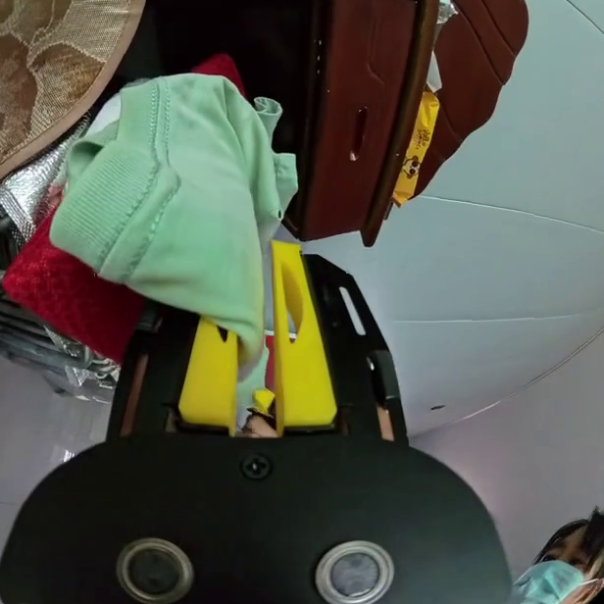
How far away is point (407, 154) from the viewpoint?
15.90 inches

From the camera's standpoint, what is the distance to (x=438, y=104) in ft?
1.16

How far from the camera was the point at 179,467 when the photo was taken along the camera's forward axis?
4.9 centimetres

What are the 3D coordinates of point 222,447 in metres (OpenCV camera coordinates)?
(-0.015, 0.031, 0.054)

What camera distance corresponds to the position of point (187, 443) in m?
0.05

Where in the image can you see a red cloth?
(66, 291)

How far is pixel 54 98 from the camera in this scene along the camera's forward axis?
12.6 centimetres

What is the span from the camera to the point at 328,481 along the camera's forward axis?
5.2cm

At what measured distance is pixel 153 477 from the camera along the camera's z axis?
0.05 m

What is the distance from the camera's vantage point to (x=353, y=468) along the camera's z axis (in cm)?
5.5

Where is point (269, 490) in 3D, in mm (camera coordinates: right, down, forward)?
(-5, 38, 49)

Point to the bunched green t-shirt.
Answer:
[178,203]
